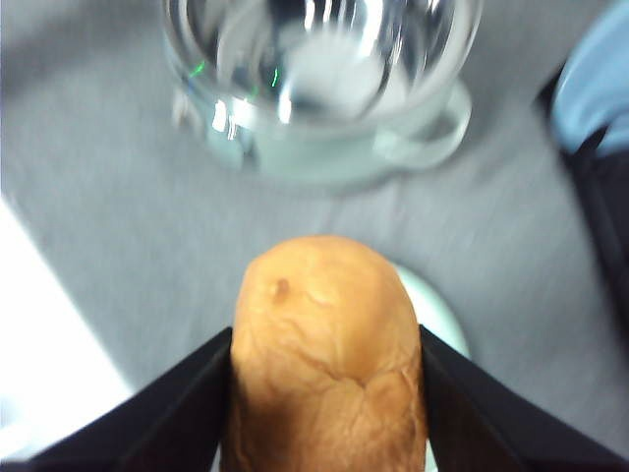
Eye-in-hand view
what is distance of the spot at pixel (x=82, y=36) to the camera The camera is 46.8 centimetres from the spot at pixel (x=82, y=36).
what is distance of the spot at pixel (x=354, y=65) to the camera The camera is 43.3 centimetres from the spot at pixel (x=354, y=65).
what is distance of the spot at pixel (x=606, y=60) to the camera The camera is 36.9 centimetres from the spot at pixel (x=606, y=60).
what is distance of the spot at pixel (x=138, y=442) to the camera The camera is 7.1 centimetres from the spot at pixel (x=138, y=442).
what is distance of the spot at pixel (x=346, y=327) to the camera The camera is 9.7 centimetres from the spot at pixel (x=346, y=327).
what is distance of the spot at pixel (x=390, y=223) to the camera The camera is 42.8 centimetres from the spot at pixel (x=390, y=223).
